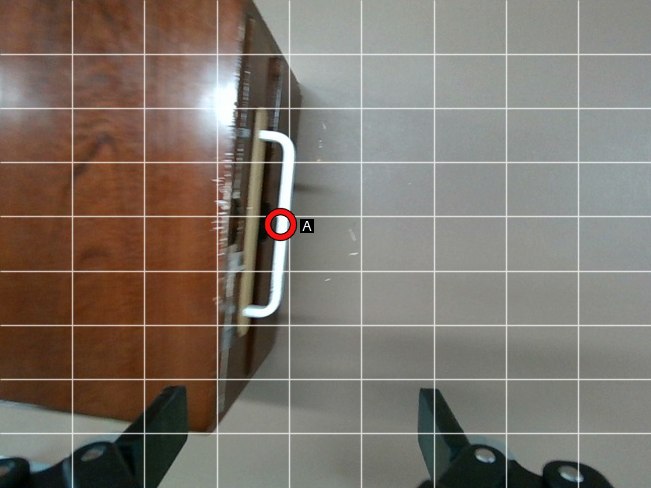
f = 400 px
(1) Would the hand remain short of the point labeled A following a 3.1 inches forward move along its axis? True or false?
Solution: true
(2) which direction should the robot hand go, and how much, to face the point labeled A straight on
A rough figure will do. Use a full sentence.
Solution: Relative to where the gripper currently aims, the point labeled A lies 1 inch to the left and 3 inches up.
